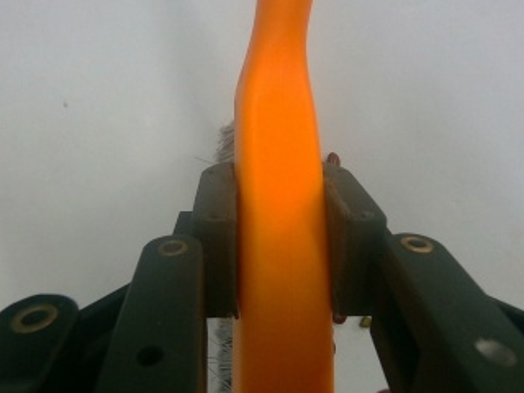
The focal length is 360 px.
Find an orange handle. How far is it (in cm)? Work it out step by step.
Pixel: (282, 357)
Opposite edges: (239, 196), (323, 196)
Size in the image = 323 - 239 = 84 px
Actual size: about 2.0 cm
Distance = focal length * actual size / size in the image = 360 * 2.0 / 84 = 8.6 cm
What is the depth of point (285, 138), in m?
0.081
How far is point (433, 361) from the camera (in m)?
0.052
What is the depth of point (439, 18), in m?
0.210
